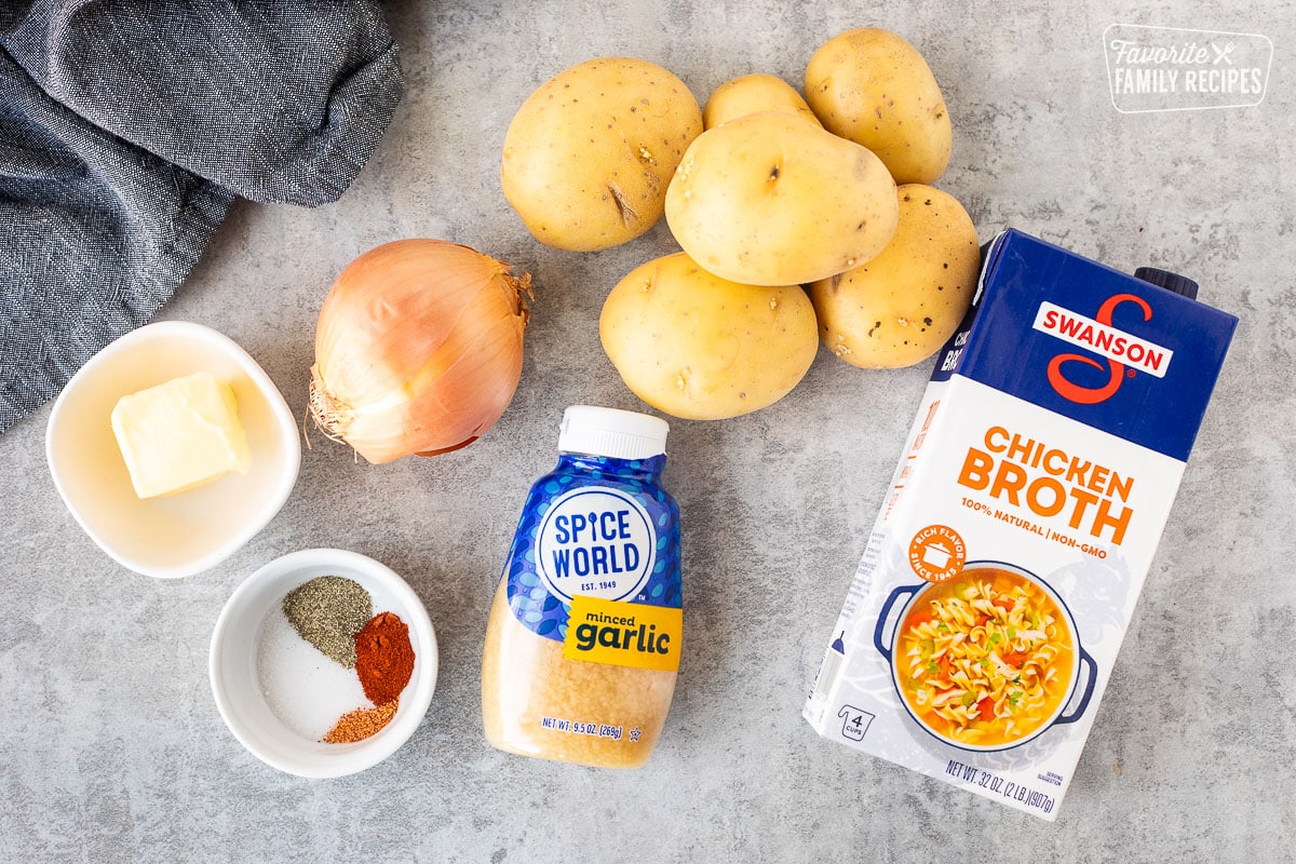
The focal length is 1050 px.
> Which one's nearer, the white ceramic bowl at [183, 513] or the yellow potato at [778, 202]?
Going with the yellow potato.
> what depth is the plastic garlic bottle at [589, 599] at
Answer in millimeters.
Around 412 millimeters.
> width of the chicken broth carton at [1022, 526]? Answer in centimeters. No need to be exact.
Roughly 10 centimeters.
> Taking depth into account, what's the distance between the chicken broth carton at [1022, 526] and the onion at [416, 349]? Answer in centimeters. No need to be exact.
I'd say 24 centimeters.
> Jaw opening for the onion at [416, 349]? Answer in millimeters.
roughly 82 millimeters
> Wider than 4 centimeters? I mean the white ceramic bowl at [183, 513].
Yes.
